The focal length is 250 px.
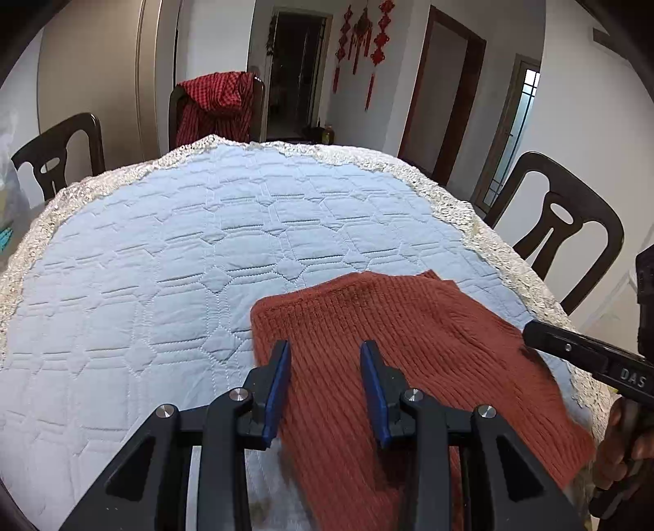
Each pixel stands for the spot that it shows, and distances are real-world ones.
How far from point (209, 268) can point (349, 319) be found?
126 mm

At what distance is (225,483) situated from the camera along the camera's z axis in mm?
42

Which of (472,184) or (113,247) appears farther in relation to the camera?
(472,184)

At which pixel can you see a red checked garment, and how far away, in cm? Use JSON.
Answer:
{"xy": [217, 102], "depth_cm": 63.5}

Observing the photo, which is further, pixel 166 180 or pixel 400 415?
pixel 166 180

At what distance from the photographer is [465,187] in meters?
2.371

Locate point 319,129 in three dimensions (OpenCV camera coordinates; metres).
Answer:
(-0.045, -1.913, 2.758)

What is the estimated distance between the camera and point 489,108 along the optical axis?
5.536ft

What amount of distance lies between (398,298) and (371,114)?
2487 mm

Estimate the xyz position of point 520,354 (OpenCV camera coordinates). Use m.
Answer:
(0.136, 0.051, 0.130)

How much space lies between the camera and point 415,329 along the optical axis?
14.2 cm

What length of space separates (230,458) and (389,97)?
2.415m

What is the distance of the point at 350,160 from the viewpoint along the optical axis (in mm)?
426

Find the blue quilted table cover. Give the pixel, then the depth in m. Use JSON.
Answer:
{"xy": [164, 266], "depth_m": 0.190}

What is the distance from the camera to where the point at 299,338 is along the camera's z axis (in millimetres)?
134

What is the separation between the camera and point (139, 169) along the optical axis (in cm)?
33.9

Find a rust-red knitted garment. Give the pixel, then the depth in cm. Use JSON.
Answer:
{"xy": [409, 323], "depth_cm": 14.5}

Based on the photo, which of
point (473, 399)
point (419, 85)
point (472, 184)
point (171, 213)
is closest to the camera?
point (473, 399)

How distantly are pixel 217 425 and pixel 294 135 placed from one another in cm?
350.9

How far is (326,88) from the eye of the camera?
250.2cm
